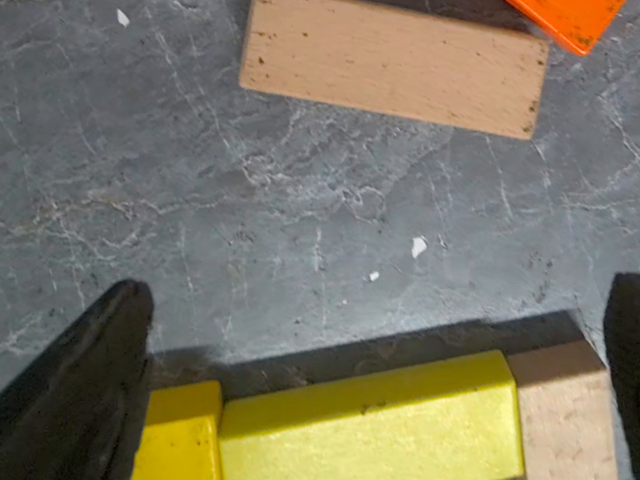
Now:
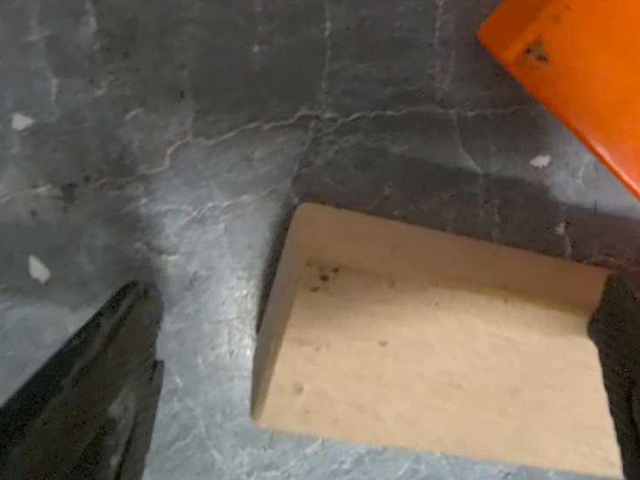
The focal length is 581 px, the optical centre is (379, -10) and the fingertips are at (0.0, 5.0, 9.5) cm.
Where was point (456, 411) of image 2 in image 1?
[352, 78]
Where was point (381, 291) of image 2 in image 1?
[300, 3]
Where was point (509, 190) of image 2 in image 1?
out of view
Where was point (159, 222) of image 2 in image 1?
out of view
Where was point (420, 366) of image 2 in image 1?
[328, 49]
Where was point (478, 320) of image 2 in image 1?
[357, 20]
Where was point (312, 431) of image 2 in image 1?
[272, 90]
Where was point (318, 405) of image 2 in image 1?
[273, 72]
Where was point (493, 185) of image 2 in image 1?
out of view
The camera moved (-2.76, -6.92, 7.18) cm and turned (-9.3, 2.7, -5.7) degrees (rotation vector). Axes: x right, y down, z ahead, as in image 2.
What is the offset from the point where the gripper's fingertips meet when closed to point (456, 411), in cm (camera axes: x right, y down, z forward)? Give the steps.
In image 1: (352, 78)
Lens distortion: small
With the camera's turn undone = (352, 78) rotated by (9.3, -2.7, 5.7) degrees = (321, -21)
Parallax in y = -21 - 411 = -432 px
Pixels from centre = -21 - (-10) = -11 px
Depth = (focal length * move down - pixels from centre * move ahead) / parallax = (581 * (-6.92) - (-11) * 7.18) / (-432) = (-4020.52 - (-78.98)) / (-432) = -3941.54 / (-432) = 9.1 cm
Right of the camera: about 1.2 cm
Down from the camera: about 6.2 cm
From the fingertips = (right, down, depth) - fingertips = (1.2, 6.2, 9.1) - (0.0, 5.0, 9.5) = (1.2, 1.2, -0.4) cm
Between the fingers? yes
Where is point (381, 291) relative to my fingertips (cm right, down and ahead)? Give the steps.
In image 1: (300, 3)
Lens distortion: small
With the camera's turn undone = (300, 3) rotated by (9.3, -2.7, 5.7) degrees = (275, -101)
Parallax in y = -101 - 291 = -392 px
Pixels from centre = -101 - (-10) = -91 px
Depth = (focal length * move down - pixels from centre * move ahead) / parallax = (581 * (-6.92) - (-91) * 7.18) / (-392) = (-4020.52 - (-653.38)) / (-392) = -3367.14 / (-392) = 8.6 cm
Right of the camera: about 0.0 cm
Down from the camera: about 4.2 cm
From the fingertips = (right, down, depth) - fingertips = (0.0, 4.2, 8.6) - (0.0, 5.0, 9.5) = (0.0, -0.8, -0.9) cm
Between the fingers? maybe
